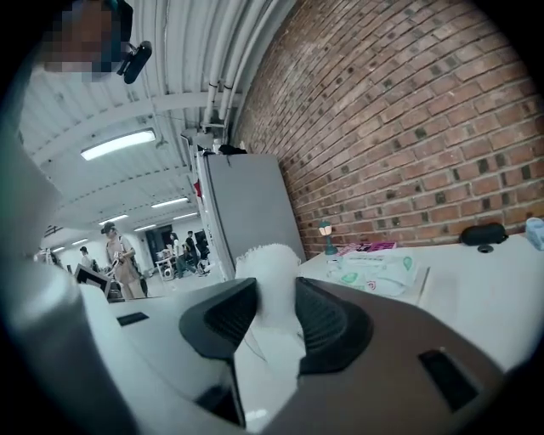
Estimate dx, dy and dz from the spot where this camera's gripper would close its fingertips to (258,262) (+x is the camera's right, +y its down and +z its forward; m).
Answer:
(-0.007, -0.011, 0.007)

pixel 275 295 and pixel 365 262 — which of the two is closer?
pixel 275 295

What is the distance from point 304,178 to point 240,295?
833 mm

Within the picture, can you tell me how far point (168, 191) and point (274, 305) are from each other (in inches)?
183.84

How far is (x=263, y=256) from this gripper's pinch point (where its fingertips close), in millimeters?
18

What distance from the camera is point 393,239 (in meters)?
0.435

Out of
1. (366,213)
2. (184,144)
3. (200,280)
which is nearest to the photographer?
(366,213)

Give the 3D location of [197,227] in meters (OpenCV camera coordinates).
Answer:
(-2.648, 0.391, 4.052)

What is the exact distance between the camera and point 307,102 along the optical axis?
613 millimetres

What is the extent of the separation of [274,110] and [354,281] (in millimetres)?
1218

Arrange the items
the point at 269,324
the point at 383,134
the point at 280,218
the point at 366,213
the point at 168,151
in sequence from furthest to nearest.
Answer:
the point at 168,151 > the point at 280,218 > the point at 366,213 > the point at 383,134 > the point at 269,324

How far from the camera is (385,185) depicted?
0.424m

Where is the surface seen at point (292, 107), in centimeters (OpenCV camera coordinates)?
(12.6, -73.9, 71.8)

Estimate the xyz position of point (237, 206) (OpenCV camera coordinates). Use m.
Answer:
(-0.213, -0.058, 0.728)

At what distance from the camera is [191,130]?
1.640 m

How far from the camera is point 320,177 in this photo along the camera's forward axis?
71.1 cm

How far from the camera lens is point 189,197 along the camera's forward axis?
3590 millimetres

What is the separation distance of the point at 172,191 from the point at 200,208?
3406 millimetres

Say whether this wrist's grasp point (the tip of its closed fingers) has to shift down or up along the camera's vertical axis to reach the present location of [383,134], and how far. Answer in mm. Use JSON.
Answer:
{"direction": "up", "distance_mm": 376}

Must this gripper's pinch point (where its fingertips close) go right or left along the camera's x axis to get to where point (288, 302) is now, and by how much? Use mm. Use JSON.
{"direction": "right", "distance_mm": 19}

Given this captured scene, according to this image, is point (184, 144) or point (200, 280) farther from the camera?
point (200, 280)

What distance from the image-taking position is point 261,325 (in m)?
0.095

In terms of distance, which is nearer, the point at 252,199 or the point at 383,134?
the point at 383,134

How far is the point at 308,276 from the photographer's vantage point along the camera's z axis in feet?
1.627

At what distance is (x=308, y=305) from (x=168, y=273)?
225.77 inches

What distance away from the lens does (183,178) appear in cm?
308.5

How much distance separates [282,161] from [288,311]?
1.026 m
